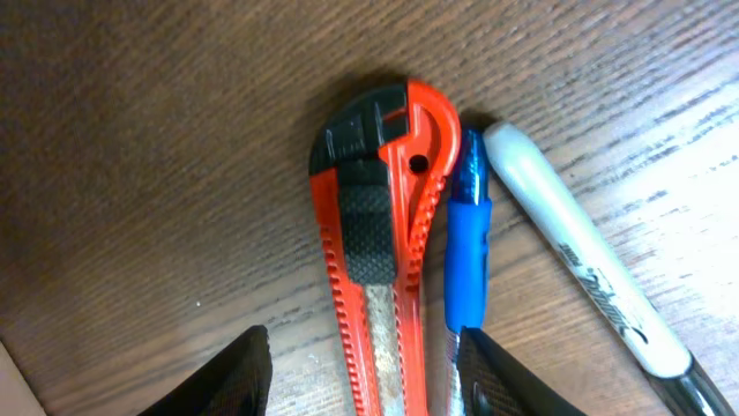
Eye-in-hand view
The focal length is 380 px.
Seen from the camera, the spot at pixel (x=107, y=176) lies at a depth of 11.5 cm.
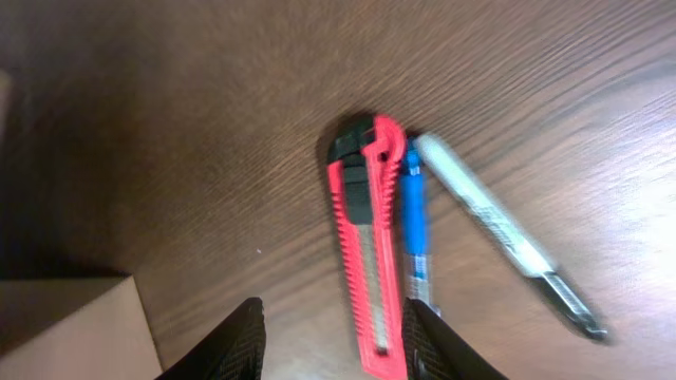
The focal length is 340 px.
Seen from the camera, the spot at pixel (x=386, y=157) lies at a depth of 16.4 cm.
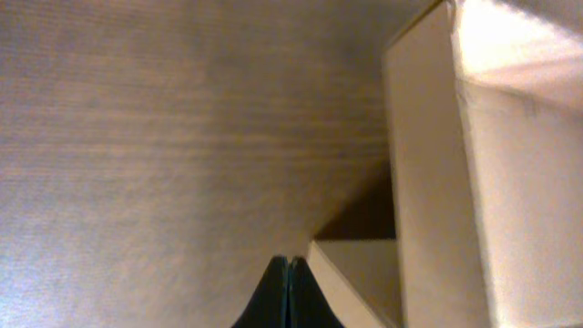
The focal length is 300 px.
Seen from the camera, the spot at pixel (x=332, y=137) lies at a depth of 19.3 cm.
